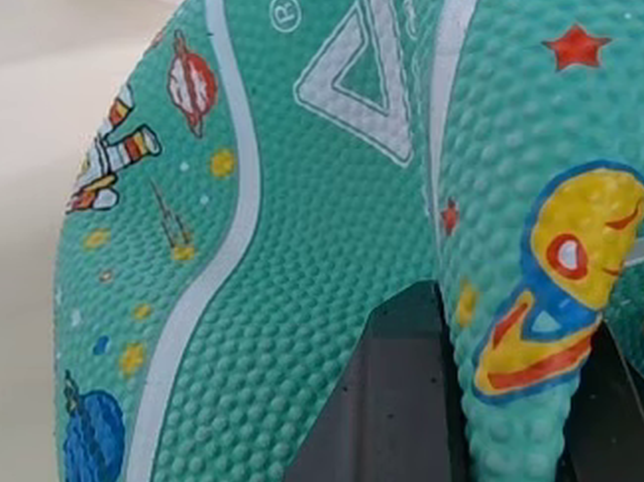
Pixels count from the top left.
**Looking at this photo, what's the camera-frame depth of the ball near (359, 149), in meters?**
0.123m

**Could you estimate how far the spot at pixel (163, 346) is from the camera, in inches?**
4.7in

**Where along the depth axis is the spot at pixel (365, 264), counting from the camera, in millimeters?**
116mm

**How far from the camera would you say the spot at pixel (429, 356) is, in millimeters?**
69mm

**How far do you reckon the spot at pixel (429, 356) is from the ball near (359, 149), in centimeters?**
5.9cm

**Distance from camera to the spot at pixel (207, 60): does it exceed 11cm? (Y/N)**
Y

